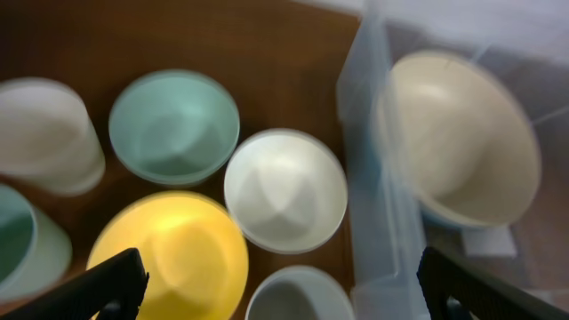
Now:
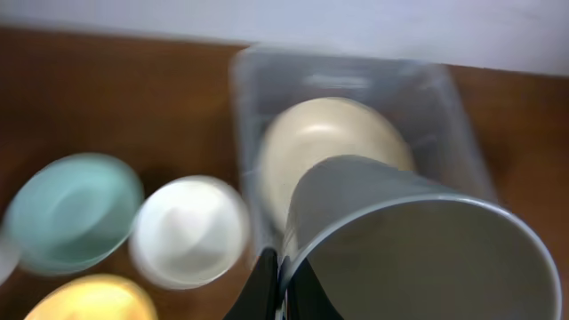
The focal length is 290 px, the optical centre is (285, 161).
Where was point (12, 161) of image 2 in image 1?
[112, 75]
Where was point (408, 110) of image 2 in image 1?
[528, 90]
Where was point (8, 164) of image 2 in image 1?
[108, 78]
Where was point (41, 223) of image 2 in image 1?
[134, 137]
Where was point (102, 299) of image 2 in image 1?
[187, 226]
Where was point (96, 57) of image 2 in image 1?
out of view
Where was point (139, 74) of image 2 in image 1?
[239, 18]
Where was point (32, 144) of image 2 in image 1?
[132, 63]
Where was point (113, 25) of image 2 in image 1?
out of view
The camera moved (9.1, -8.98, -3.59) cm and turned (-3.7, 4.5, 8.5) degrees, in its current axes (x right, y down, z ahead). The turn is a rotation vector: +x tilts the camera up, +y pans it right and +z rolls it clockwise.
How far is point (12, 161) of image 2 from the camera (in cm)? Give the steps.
Same point in image 1: (112, 75)
Lens distortion: small
Without the rotation = (112, 75) rotated by (3.7, -4.5, -8.5) degrees = (62, 79)
Disparity in y = 79 - 161 = -82 px
Pixels from centre = 79 - 161 = -82 px
Depth = (focal length * move down - pixels from centre * move ahead) / disparity = (290 * (-8.98) - (-82) * (-3.59)) / (-82) = (-2604.2 - 294.38) / (-82) = -2898.58 / (-82) = 35.3 cm
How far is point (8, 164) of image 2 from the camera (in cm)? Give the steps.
Same point in image 1: (108, 78)
Lens distortion: small
Without the rotation = (108, 78) rotated by (3.7, -4.5, -8.5) degrees = (59, 83)
Disparity in y = 83 - 164 = -81 px
Pixels from centre = 83 - 161 = -78 px
Depth = (focal length * move down - pixels from centre * move ahead) / disparity = (290 * (-8.98) - (-78) * (-3.59)) / (-81) = (-2604.2 - 280.02) / (-81) = -2884.22 / (-81) = 35.6 cm
